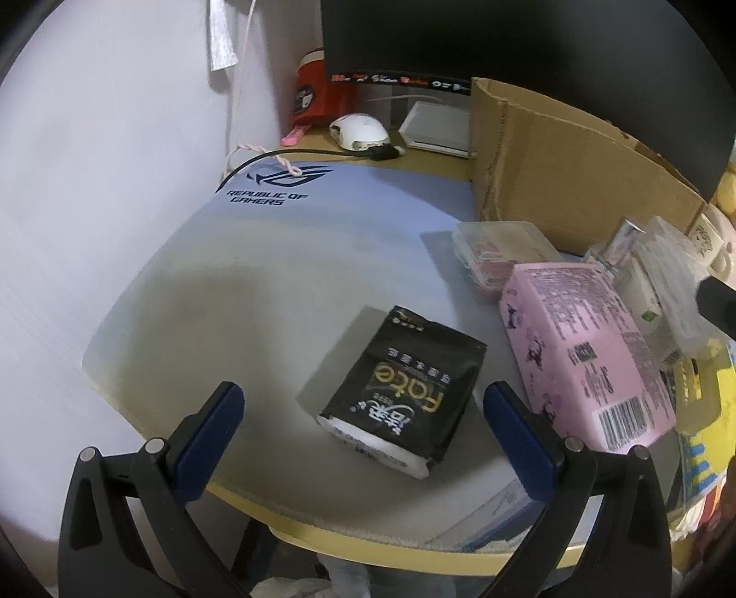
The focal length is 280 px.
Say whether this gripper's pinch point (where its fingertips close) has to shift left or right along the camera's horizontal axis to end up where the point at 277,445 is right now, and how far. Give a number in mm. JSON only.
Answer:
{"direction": "left", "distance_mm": 37}

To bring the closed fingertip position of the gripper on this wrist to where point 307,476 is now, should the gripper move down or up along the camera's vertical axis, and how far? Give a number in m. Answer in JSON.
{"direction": "down", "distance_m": 0.037}

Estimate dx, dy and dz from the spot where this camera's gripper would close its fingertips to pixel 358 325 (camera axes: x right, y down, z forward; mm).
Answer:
(-3, -22, 19)

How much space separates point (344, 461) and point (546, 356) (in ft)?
0.310

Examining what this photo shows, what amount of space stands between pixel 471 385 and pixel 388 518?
0.064m

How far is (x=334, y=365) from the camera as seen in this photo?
0.134 metres

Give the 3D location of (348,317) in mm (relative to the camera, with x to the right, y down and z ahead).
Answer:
(-8, 8, 153)

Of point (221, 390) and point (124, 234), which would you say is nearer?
point (221, 390)

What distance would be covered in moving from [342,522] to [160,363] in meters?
0.129

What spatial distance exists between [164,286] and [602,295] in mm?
276

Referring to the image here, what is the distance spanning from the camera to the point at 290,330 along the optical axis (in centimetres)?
14.8

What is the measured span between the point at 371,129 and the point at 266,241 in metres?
0.217

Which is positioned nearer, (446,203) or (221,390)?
(221,390)

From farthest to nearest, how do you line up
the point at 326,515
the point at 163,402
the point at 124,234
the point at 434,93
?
the point at 434,93
the point at 124,234
the point at 163,402
the point at 326,515

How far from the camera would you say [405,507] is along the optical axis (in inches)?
3.59

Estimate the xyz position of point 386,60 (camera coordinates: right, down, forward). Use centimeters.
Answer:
(2.4, -26.0, 22.3)

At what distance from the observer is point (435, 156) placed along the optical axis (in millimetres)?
315

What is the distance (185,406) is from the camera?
116 mm

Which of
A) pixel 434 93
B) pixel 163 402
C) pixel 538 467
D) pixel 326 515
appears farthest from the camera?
pixel 434 93

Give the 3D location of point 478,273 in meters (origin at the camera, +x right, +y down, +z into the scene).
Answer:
(0.066, -0.017, 0.154)

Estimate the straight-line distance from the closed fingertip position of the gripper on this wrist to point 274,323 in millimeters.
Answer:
58

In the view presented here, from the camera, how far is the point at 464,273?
0.175 m

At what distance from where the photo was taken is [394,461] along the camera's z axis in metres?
0.094

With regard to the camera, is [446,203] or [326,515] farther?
[446,203]

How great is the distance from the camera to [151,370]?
0.127m

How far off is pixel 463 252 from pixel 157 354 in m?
0.196

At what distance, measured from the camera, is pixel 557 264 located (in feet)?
0.406
